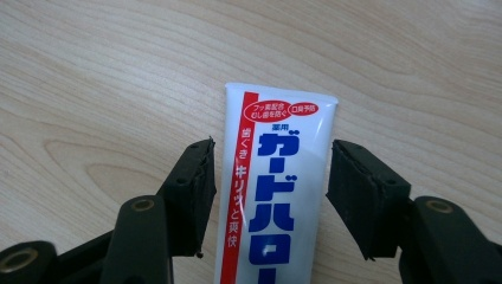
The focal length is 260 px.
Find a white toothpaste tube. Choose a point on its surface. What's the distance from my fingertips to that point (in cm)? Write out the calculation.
Where the fingertips would meet: at (270, 156), depth ≈ 11.2 cm
White toothpaste tube: at (275, 195), depth ≈ 12.1 cm
Ahead = object depth - fingertip depth = 12.1 - 11.2 = 0.9 cm
Right of the fingertips ≈ 0.3 cm
Down from the fingertips ≈ 1.9 cm
Total distance = √(ahead² + right² + down²) = √(0.9² + 0.3² + 1.9²) = 2.1 cm
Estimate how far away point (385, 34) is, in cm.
15.1
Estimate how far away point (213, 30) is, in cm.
15.3
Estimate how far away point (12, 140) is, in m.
0.148
